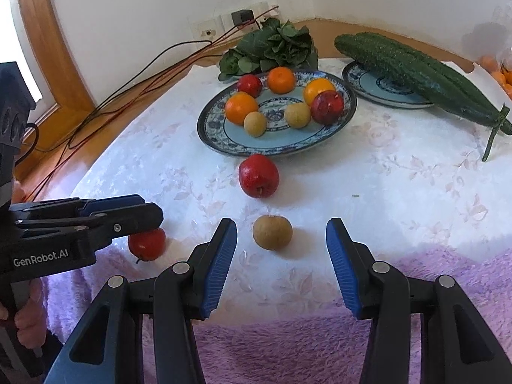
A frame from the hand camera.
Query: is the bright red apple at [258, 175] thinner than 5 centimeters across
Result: yes
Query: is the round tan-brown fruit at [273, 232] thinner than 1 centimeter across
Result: no
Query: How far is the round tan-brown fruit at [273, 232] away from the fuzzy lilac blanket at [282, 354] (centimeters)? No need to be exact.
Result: ~7 centimeters
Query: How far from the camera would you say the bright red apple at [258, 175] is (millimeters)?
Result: Close to 163 millimeters.
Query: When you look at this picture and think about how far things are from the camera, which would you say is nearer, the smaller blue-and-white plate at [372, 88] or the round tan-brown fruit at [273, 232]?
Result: The round tan-brown fruit is closer to the camera.
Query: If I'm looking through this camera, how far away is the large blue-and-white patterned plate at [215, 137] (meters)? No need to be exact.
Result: Estimated at 0.23 meters.
